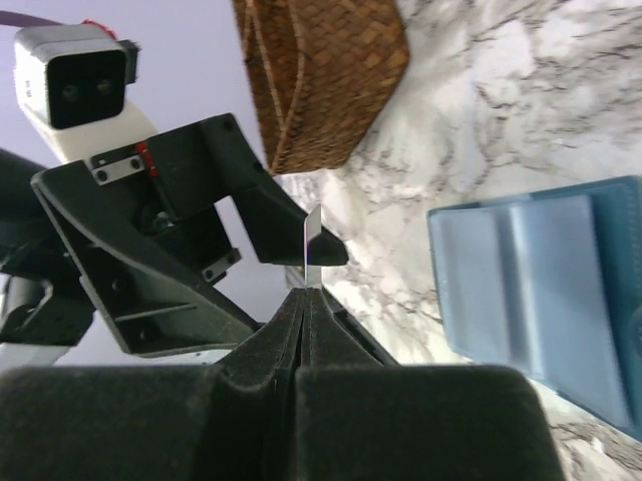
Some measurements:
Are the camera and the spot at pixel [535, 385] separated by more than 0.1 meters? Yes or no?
Yes.

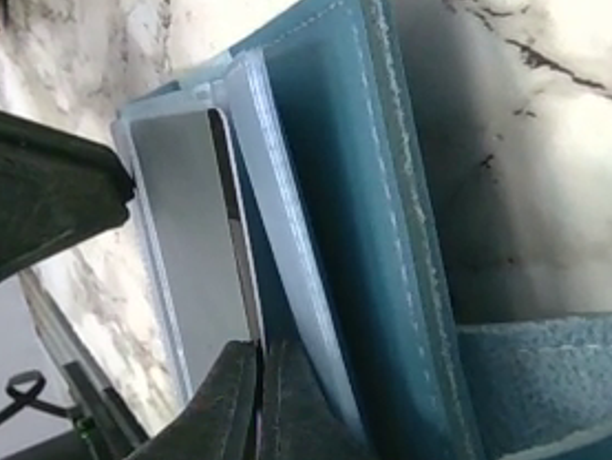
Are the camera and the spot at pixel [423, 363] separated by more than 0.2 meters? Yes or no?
No.

